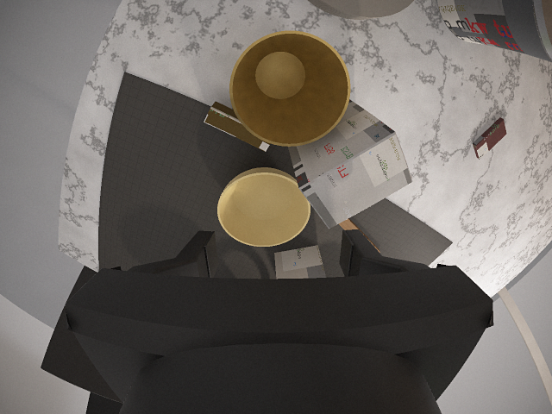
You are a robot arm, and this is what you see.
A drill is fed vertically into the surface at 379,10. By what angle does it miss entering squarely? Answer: 0°.
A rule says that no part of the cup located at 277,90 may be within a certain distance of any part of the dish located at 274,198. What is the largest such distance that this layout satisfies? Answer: 0.04 metres.
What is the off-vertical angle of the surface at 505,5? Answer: 0°.
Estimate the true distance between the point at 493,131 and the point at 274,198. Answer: 0.26 metres.
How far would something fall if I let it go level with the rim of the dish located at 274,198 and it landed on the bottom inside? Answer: 0.03 metres.
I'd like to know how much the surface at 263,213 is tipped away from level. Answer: 0°.
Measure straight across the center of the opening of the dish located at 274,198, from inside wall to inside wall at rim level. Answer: 0.08 metres.
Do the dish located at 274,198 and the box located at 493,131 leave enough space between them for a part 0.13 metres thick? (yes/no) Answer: Yes.
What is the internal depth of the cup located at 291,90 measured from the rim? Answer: 0.07 metres.
